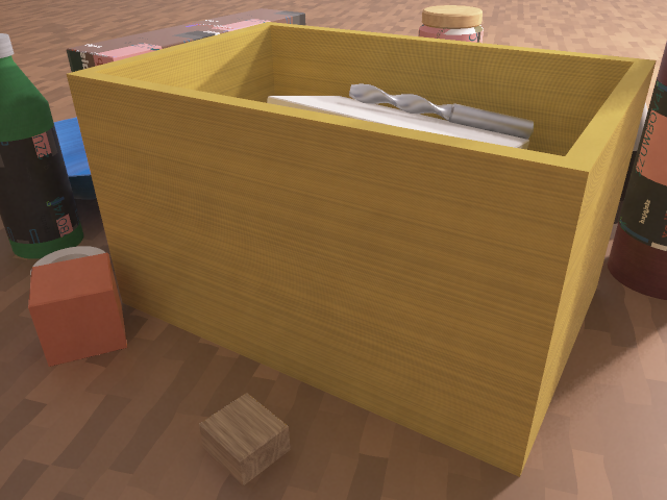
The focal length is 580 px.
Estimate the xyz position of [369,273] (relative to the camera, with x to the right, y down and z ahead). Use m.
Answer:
(0.018, 0.012, 0.294)

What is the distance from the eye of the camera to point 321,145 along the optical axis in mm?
274

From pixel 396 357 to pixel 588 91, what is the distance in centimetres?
21.8

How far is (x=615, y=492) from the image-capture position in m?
0.29

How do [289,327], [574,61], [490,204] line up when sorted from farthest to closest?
[574,61] > [289,327] > [490,204]

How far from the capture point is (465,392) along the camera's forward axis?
0.29 metres

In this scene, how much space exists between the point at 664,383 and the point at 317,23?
4.225 ft

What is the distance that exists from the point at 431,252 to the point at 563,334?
91mm

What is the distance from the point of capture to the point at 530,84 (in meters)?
0.40

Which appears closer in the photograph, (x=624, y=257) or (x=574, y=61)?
(x=574, y=61)

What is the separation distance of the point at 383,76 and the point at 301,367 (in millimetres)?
233

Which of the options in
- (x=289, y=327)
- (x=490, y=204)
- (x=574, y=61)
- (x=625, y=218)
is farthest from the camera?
(x=625, y=218)

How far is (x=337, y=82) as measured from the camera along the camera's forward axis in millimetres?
475

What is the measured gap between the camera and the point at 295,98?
36.9 centimetres

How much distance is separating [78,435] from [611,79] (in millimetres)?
385

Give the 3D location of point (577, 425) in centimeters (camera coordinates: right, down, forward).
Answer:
(13.8, 9.9, 33.0)

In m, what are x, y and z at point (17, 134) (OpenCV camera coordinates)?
(-0.241, -0.088, 0.443)

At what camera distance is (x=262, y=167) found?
0.985 feet

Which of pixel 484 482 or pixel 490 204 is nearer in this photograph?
pixel 490 204

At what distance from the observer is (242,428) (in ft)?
1.00

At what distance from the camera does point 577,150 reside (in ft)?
0.76

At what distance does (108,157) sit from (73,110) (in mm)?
562

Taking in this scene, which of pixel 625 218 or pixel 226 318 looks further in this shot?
pixel 625 218
